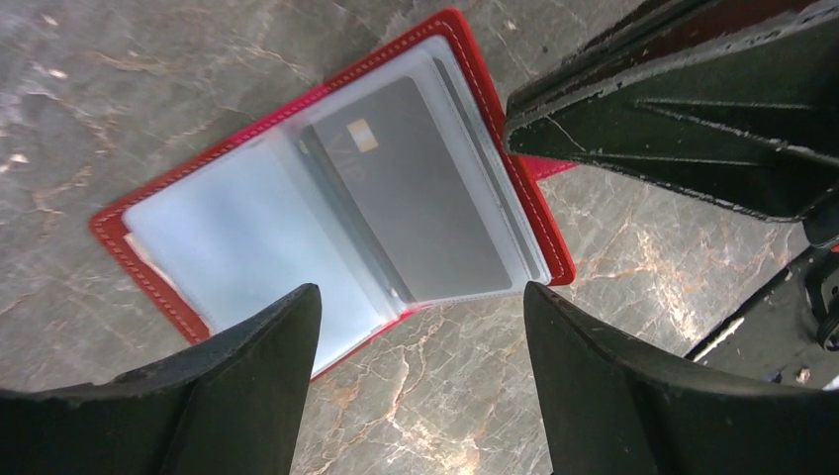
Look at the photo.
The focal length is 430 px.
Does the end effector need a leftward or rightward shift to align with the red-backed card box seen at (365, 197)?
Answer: left
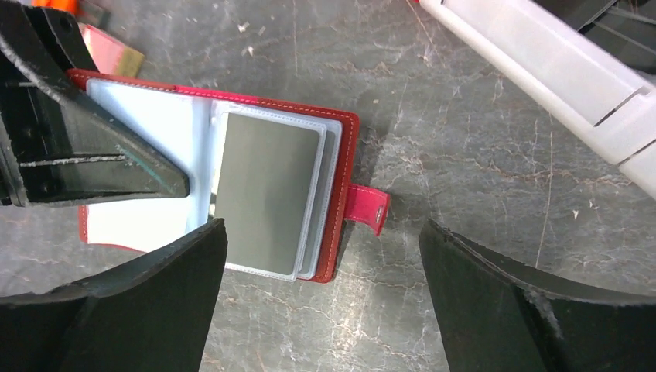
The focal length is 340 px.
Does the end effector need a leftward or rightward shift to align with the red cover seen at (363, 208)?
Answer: right
